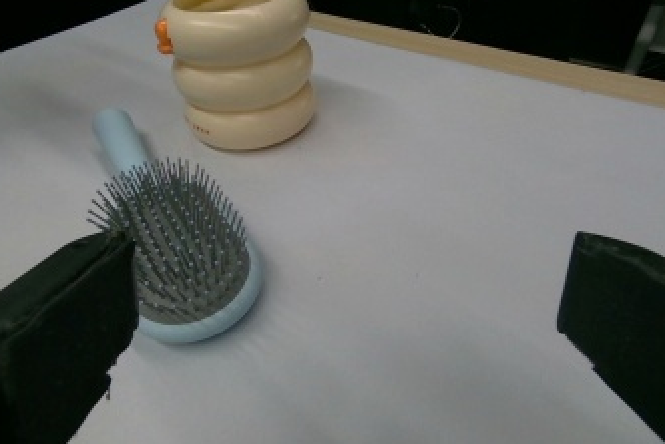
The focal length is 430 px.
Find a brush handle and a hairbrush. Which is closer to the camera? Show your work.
Brush handle: pixel (118, 136), depth ≈ 31.1 cm
Hairbrush: pixel (162, 204), depth ≈ 22.0 cm
Comparison: 22.0 < 31.1
Closer: hairbrush
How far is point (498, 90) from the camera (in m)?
0.359
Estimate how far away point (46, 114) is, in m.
0.403
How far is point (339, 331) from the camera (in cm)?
20.4
